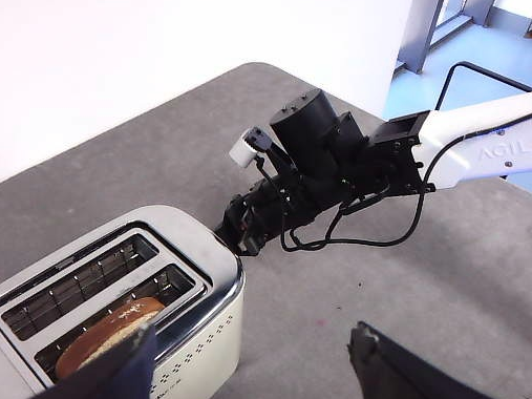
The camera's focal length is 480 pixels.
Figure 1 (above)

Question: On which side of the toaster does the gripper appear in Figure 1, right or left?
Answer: Right.

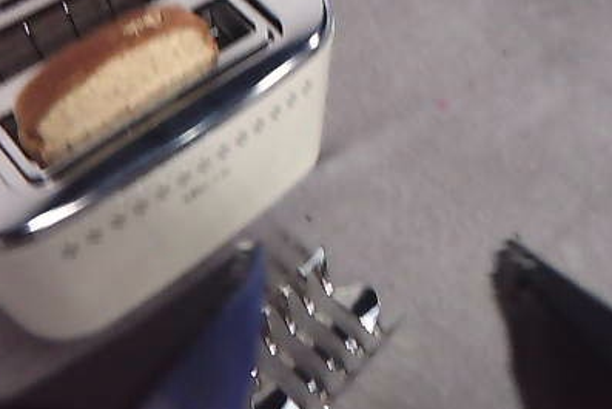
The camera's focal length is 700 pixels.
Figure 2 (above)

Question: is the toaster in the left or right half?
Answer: Left.

